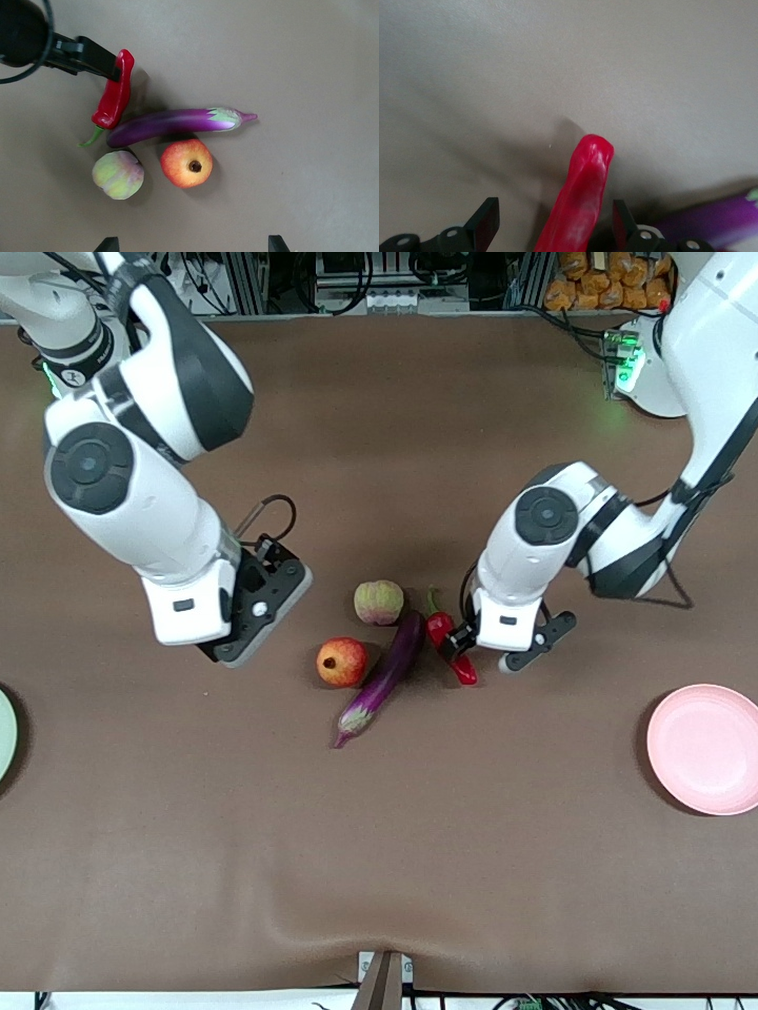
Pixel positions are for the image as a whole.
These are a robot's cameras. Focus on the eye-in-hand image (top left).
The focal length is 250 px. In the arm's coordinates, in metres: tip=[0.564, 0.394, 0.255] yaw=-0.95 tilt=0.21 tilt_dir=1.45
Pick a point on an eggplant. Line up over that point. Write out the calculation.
Eggplant: pixel (170, 122)
Where the gripper would land: (226, 189)
Offset right in the image: about -0.082 m
Offset up in the image: about 0.108 m
Image right, in the arm's axes = (cos(yaw), sin(yaw)) = (cos(-0.95), sin(-0.95)) = (0.582, -0.813)
Image up, in the arm's axes = (-sin(yaw), cos(yaw)) = (0.813, 0.582)
Move = offset right * image right + offset up * image up = -0.082 * (0.582, -0.813) + 0.108 * (0.813, 0.582) = (0.040, 0.130) m
Target = tip + move = (0.564, 0.394) + (0.040, 0.130) = (0.604, 0.524) m
Distance to move = sqrt(0.040^2 + 0.130^2) = 0.136 m
Already lined up (within 0.02 m)? 0.136 >= 0.02, so no
